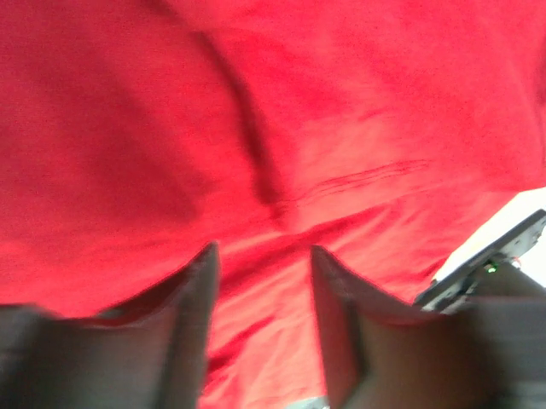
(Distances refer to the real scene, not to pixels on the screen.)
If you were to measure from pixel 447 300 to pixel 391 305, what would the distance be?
13.91 inches

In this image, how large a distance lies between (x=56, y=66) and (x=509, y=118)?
23.6 centimetres

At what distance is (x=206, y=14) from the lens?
104mm

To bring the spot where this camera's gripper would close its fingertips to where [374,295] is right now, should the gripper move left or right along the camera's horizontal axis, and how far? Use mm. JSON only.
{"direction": "right", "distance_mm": 29}

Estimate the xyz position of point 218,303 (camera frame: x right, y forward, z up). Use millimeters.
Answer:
(-31, 188, -55)

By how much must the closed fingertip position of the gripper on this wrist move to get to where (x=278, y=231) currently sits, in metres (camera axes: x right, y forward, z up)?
(0.006, 0.031, 0.005)

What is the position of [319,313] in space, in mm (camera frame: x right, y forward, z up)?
(16, 118, -38)

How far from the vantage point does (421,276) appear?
0.30 meters

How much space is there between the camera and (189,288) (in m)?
0.09

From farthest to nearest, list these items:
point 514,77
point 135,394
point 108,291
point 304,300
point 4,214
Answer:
point 304,300 → point 514,77 → point 108,291 → point 4,214 → point 135,394

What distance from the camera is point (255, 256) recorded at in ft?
0.59

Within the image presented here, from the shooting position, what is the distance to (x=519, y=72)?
19.1 centimetres

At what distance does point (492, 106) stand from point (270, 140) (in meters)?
0.14

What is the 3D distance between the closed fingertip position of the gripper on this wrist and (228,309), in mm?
72

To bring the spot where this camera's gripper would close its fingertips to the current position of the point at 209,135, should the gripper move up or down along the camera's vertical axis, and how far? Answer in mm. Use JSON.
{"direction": "up", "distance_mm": 46}

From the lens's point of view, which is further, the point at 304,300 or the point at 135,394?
the point at 304,300

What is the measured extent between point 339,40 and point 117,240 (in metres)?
0.12

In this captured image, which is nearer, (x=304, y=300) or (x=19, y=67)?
(x=19, y=67)

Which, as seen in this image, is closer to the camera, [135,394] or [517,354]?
[517,354]

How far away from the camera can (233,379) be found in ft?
0.83

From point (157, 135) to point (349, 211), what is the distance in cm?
12.4

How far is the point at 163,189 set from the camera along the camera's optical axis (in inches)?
5.20

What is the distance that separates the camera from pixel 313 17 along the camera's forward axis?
0.12 metres

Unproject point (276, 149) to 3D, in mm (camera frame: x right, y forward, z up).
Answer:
(1, 147, 25)

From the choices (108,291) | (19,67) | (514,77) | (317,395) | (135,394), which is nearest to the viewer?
(135,394)

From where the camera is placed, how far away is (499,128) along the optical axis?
0.21 m

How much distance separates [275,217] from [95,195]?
0.277ft
